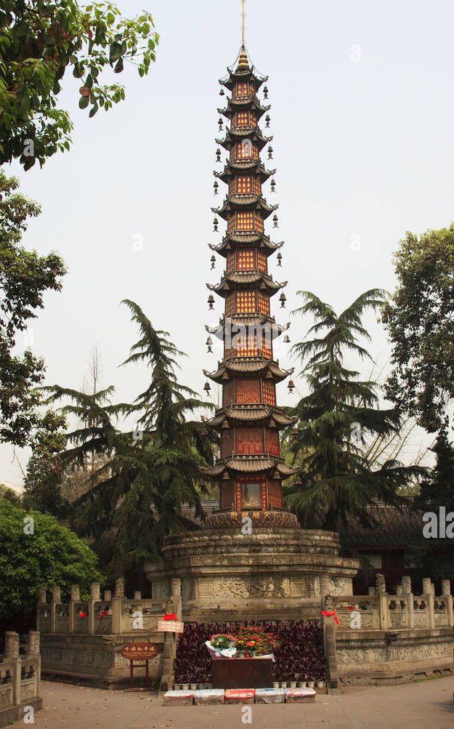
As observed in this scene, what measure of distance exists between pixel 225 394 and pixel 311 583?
8104 mm

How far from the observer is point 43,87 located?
8242mm

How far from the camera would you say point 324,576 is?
2824 cm

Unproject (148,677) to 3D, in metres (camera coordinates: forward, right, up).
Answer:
(20.24, -1.80, -7.16)

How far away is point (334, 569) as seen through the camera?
28780mm

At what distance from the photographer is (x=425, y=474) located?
33580 millimetres

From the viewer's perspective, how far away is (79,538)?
31.6 meters

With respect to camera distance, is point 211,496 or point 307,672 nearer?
point 307,672

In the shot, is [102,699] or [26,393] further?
[26,393]

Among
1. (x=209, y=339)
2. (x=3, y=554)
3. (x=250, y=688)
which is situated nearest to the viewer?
(x=250, y=688)

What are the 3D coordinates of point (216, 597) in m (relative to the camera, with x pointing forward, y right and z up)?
(27.57, -0.32, -7.26)

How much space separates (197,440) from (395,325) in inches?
362

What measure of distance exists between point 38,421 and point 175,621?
6.64 meters

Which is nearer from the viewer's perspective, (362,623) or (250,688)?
(250,688)

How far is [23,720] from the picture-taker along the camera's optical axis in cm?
1462

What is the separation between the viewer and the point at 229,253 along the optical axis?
112ft

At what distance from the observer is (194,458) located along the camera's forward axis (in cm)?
3314

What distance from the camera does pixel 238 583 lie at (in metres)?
27.5

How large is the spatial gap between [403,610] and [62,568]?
402 inches

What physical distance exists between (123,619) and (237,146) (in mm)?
20655

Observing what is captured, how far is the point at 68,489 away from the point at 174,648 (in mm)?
29682

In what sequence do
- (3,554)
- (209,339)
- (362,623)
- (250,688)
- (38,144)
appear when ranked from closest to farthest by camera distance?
(38,144) → (250,688) → (362,623) → (3,554) → (209,339)

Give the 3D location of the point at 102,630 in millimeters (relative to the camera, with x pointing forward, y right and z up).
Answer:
(21950, -3097, -6596)
